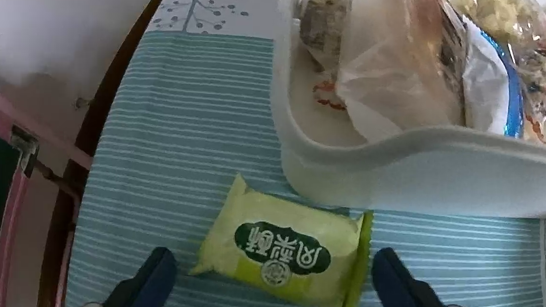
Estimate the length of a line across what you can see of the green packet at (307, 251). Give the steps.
True size ≈ 6.3 cm
Opposite edges: (215, 220), (366, 272)
Apparent size = sqrt((366 - 215)^2 + (272 - 220)^2) = 160 px
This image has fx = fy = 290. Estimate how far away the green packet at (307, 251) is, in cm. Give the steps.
Depth = focal length * true size / apparent size = 290 * 6.3 / 160 = 11.4 cm
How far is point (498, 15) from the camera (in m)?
0.141
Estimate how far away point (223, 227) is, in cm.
10.8
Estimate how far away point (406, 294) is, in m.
0.082
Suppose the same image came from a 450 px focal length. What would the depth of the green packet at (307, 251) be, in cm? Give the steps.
Depth = focal length * true size / apparent size = 450 * 6.3 / 160 = 17.7 cm
